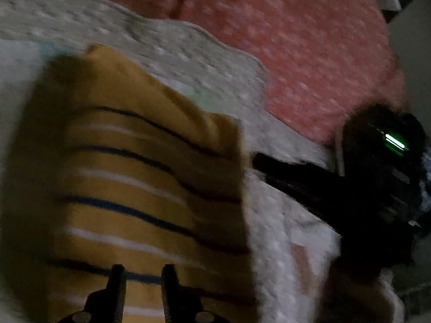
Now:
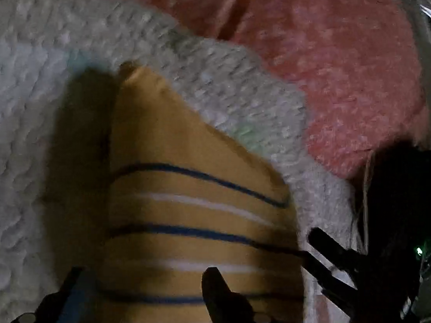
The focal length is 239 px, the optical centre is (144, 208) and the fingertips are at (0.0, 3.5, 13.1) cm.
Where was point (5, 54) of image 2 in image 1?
out of view
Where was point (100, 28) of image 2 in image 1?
[67, 21]
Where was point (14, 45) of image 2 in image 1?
out of view
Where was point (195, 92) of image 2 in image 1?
[151, 64]
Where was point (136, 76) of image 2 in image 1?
[96, 55]
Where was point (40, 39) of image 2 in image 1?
[18, 34]
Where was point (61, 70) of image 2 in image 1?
[36, 57]
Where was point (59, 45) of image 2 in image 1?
[34, 38]
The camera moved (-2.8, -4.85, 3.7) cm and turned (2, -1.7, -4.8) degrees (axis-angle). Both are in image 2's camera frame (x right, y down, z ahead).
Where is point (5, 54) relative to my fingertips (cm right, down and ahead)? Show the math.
Same point in image 1: out of view, so can't triangulate
Depth by eye ≈ 18.7 cm
Right of the camera ≈ -15.1 cm
Down from the camera ≈ -16.8 cm
From the fingertips = (right, down, depth) − fingertips = (-15.1, -16.8, 18.7) − (0.0, 3.5, 13.1) = (-15.1, -20.3, 5.6) cm
Between the fingers? no
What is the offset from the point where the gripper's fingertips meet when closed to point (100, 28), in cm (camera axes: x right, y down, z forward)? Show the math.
Same point in image 1: (67, 21)
Lens distortion: too large to triangulate
Depth by eye ≈ 21.2 cm
Right of the camera ≈ -5.0 cm
Down from the camera ≈ -20.6 cm
From the fingertips = (right, down, depth) − fingertips = (-5.0, -20.6, 21.2) − (0.0, 3.5, 13.1) = (-5.0, -24.1, 8.1) cm
Between the fingers? no
